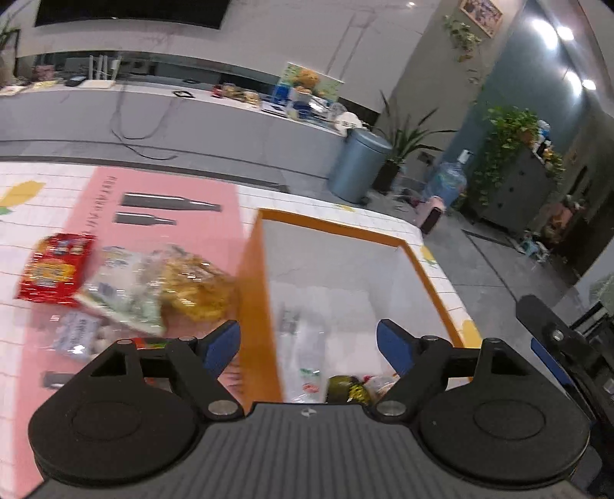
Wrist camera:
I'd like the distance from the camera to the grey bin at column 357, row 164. 146.6 cm
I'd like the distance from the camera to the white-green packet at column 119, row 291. 23.7 cm
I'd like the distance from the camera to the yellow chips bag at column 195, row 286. 28.2 cm
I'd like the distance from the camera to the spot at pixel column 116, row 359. 7.4 cm
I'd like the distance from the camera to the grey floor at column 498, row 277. 180.5 cm
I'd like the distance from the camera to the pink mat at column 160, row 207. 40.0 cm
